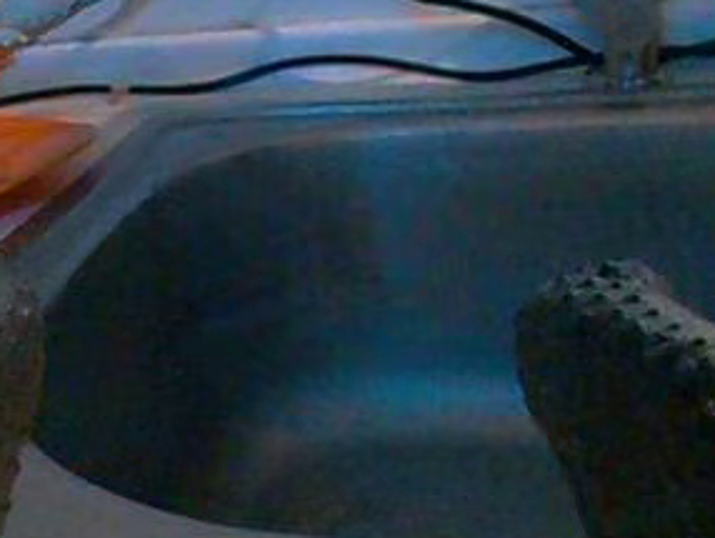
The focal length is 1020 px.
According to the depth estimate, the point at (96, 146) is 0.482 m from the camera.
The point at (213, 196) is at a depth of 0.478 m.
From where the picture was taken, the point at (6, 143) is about 0.459 m away.
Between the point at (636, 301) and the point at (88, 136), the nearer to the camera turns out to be the point at (636, 301).
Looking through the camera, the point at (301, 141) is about 0.506 m away.
